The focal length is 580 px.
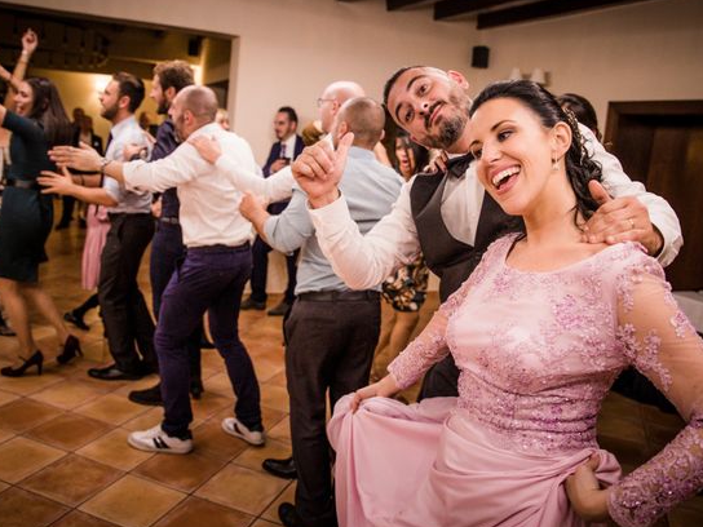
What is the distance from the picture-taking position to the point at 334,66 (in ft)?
19.1

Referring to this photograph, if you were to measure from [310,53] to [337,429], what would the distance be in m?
4.92

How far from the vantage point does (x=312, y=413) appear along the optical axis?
2130 mm

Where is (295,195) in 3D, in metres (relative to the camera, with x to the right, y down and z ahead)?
(-0.20, -0.25, 2.11)

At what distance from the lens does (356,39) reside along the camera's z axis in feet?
19.3

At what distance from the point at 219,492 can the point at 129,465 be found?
0.45 metres

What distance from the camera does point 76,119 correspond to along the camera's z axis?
8.92 meters

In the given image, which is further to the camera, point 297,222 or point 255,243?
point 255,243

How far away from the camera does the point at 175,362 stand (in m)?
2.63

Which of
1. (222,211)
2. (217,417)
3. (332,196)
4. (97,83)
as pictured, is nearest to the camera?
(332,196)

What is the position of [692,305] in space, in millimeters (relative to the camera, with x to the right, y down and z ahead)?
(2230, 274, 3794)

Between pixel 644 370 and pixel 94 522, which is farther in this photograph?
pixel 94 522

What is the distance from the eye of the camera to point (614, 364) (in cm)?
107

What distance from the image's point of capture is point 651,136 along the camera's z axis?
5.23 metres

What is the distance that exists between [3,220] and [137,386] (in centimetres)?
122

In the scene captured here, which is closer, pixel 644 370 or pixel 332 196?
pixel 644 370

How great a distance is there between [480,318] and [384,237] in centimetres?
58

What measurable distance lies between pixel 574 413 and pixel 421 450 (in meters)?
0.38

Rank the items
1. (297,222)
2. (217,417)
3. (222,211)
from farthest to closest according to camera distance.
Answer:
1. (217,417)
2. (222,211)
3. (297,222)

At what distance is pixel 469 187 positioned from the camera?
1638mm

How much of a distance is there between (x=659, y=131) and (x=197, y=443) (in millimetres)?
4701

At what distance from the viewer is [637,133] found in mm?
5214

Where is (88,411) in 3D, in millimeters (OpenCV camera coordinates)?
(-1391, 782, 3091)
